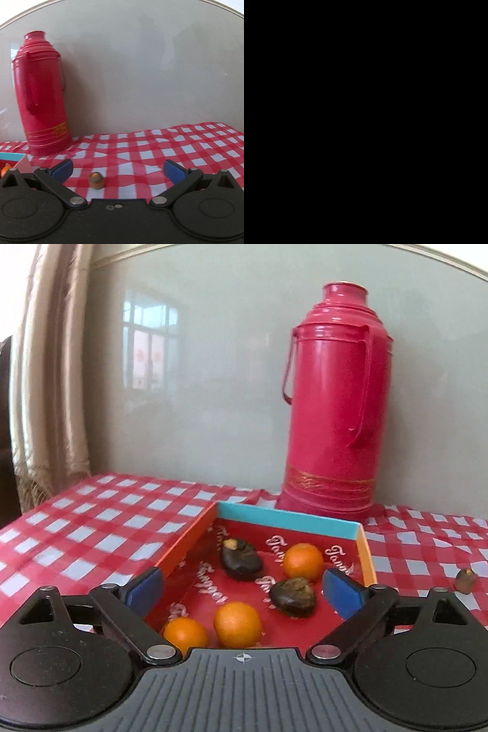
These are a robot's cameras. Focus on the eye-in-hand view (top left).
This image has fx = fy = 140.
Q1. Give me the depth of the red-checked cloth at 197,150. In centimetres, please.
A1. About 30.6 cm.

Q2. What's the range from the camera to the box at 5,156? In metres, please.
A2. About 0.245 m.

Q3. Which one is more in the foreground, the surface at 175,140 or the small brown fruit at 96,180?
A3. The small brown fruit at 96,180.

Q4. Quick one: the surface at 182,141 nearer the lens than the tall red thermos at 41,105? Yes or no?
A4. No.

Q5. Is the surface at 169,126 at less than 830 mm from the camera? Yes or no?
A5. Yes.

